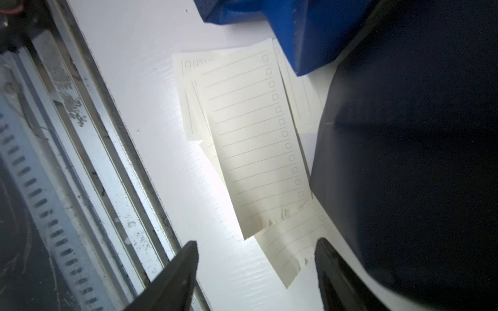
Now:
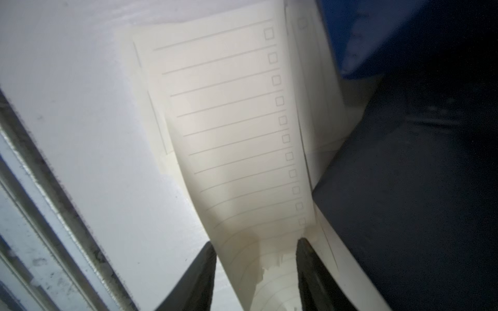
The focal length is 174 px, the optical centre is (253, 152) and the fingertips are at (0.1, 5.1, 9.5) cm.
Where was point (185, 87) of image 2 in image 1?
[218, 93]
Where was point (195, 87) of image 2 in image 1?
[224, 92]
